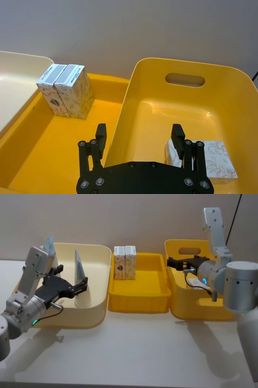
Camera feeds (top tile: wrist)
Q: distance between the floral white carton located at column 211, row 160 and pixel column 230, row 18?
0.223 m.
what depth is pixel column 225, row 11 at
0.233 m.
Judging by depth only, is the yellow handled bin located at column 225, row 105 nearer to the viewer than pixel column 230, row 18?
Nope.
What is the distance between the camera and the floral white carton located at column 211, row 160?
0.255 m.
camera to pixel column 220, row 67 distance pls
0.295 m.
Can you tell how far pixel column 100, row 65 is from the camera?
0.360 m.
